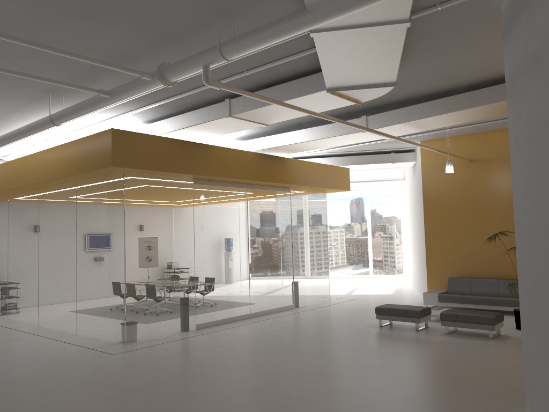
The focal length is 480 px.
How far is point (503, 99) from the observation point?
7.87 metres

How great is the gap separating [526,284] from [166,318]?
22.7 ft

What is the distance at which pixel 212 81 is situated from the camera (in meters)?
5.59

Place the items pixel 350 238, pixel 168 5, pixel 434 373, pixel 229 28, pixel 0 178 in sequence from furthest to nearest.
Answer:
pixel 350 238 > pixel 0 178 > pixel 434 373 > pixel 229 28 > pixel 168 5

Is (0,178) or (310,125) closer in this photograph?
(310,125)

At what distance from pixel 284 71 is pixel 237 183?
456 centimetres

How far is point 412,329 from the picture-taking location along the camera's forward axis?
380 inches

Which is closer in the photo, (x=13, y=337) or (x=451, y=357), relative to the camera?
(x=451, y=357)

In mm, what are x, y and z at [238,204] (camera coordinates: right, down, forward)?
(-877, -45, 11522)

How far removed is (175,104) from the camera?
899cm

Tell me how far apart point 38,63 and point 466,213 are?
10.4 metres

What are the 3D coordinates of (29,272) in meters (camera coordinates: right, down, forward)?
(-6.08, 1.64, 11.80)

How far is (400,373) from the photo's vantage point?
662 centimetres

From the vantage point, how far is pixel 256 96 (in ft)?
20.3

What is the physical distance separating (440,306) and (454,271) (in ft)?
3.25

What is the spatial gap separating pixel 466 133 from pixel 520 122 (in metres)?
8.00

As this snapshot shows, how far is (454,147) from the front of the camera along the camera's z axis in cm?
1274

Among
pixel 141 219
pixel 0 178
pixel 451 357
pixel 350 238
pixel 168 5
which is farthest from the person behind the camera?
pixel 350 238

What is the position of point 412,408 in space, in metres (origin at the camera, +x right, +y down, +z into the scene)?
(1.53, 2.25, 5.29)

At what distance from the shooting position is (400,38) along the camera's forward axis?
208 inches

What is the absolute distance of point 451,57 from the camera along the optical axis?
697cm

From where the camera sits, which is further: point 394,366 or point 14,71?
point 394,366

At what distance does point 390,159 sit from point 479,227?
355cm
